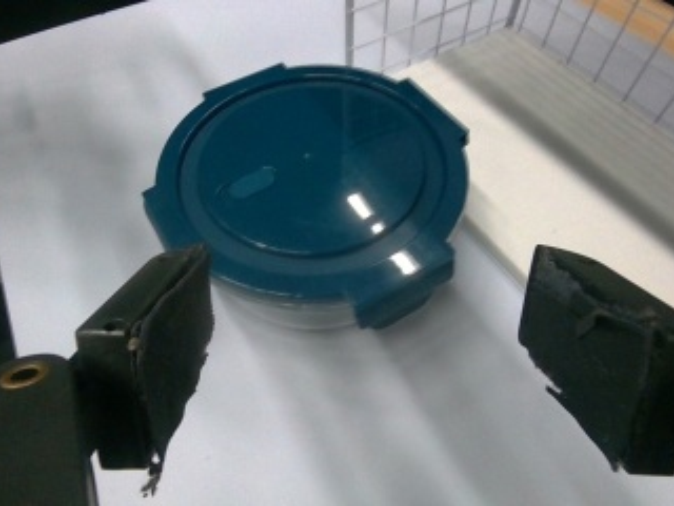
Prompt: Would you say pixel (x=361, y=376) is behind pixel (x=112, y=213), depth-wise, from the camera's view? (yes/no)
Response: no

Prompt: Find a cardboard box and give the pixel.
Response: not found

